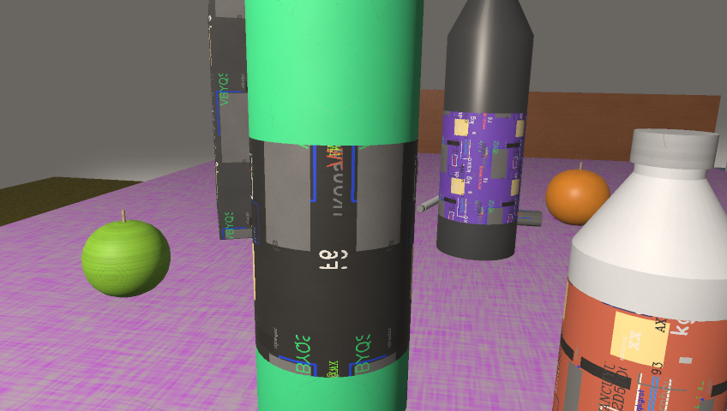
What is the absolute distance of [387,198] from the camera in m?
0.247

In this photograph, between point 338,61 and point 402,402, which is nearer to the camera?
point 338,61

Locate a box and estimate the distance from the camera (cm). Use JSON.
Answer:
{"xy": [230, 116], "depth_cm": 58.1}

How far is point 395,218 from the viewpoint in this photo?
0.253 meters

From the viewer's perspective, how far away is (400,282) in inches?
10.47

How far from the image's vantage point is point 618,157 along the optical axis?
132.5 centimetres

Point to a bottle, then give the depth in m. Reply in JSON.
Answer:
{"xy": [650, 288], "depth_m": 0.195}

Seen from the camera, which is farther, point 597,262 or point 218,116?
point 218,116

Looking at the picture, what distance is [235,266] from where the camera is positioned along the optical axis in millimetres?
524

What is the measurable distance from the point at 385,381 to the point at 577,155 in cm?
121.8

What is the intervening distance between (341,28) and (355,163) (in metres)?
0.058

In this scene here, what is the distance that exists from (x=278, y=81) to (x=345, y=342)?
0.127 metres

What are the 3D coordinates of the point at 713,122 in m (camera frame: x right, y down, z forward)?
(0.853, -0.204, 1.269)

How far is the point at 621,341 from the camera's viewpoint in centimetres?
20.5

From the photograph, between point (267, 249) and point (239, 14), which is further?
point (239, 14)

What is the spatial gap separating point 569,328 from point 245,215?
448 millimetres

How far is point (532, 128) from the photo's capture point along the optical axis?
1.345m

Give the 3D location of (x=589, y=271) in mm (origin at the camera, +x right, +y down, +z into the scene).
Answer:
(93, 27, 214)

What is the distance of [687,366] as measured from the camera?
19.7cm
